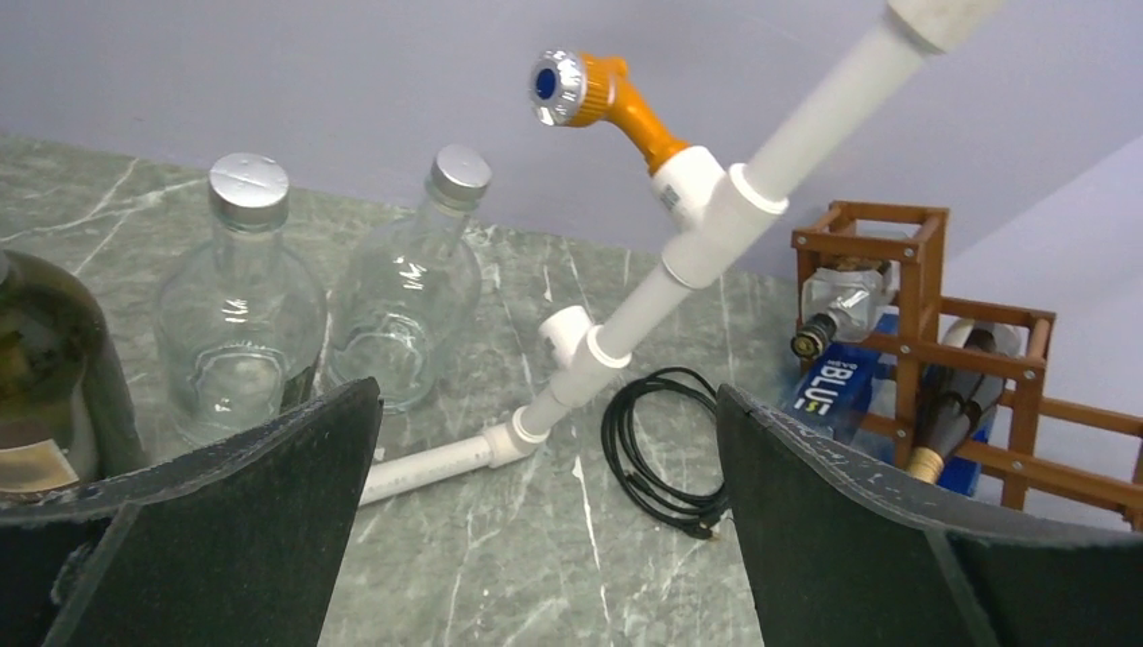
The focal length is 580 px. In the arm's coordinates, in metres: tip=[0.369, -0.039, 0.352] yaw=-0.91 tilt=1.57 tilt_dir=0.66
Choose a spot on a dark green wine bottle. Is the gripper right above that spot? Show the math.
Dark green wine bottle: pixel (69, 438)
Going straight down, the gripper lands at: (349, 639)
Gap right in the image ~ -0.159 m
Gap up in the image ~ 0.045 m
Image right, in the arm's axes = (cos(yaw), sin(yaw)) = (cos(-0.91), sin(-0.91)) = (0.614, -0.790)
Image up, in the arm's axes = (-sin(yaw), cos(yaw)) = (0.790, 0.614)
Move = gap right * image right + gap up * image up = -0.159 * (0.614, -0.790) + 0.045 * (0.790, 0.614) = (-0.062, 0.153) m
Goal = tip + move = (0.369, -0.039) + (-0.062, 0.153) = (0.307, 0.114) m
Length of the move = sqrt((-0.062)**2 + 0.153**2) = 0.165 m
Lined up (within 0.02 m)? 0.165 >= 0.02, so no
